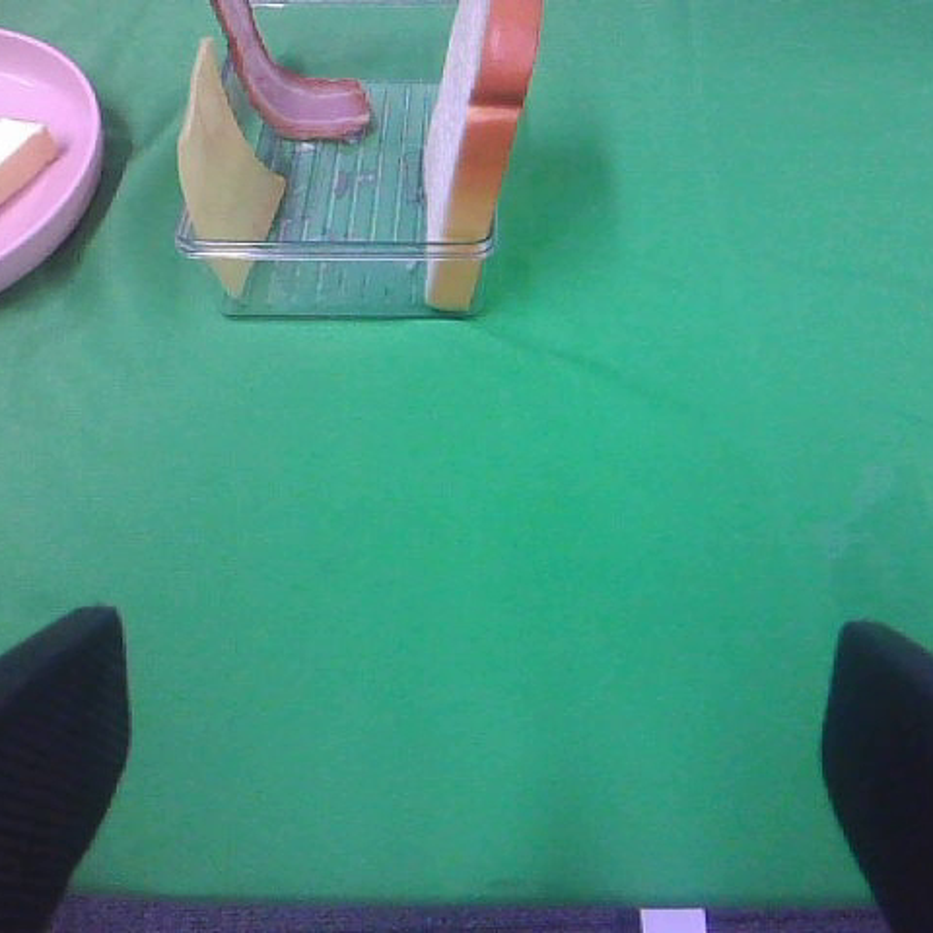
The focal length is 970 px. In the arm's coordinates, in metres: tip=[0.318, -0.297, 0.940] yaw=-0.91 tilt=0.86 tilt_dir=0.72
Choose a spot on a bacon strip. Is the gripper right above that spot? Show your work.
Bacon strip: pixel (306, 107)
Going straight down, the gripper lands at: (512, 852)
Gap right in the picture ≈ -0.103 m
Gap up in the picture ≈ 0.358 m
Picture right, in the arm's axes = (cos(yaw), sin(yaw)) = (cos(-0.91), sin(-0.91)) = (0.614, -0.790)
Picture up, in the arm's axes = (-sin(yaw), cos(yaw)) = (0.790, 0.614)
Move = gap right × picture right + gap up × picture up = -0.103 × (0.614, -0.790) + 0.358 × (0.790, 0.614) = (0.220, 0.301) m
New position = tip + move = (0.318, -0.297) + (0.220, 0.301) = (0.538, 0.004) m
Distance to move = √(0.220² + 0.301²) = 0.373 m
Lined up (within 0.02 m)? 0.373 ≥ 0.02, so no
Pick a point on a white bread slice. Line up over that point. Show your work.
White bread slice: pixel (492, 49)
Going straight down, the gripper lands at: (512, 852)
Gap right in the picture ≈ -0.001 m
Gap up in the picture ≈ 0.251 m
Picture right, in the arm's axes = (cos(yaw), sin(yaw)) = (cos(-0.91), sin(-0.91)) = (0.614, -0.790)
Picture up, in the arm's axes = (-sin(yaw), cos(yaw)) = (0.790, 0.614)
Move = gap right × picture right + gap up × picture up = -0.001 × (0.614, -0.790) + 0.251 × (0.790, 0.614) = (0.198, 0.155) m
New position = tip + move = (0.318, -0.297) + (0.198, 0.155) = (0.516, -0.142) m
Distance to move = √(0.198² + 0.155²) = 0.251 m
Already lined up (within 0.02 m)? 0.251 ≥ 0.02, so no
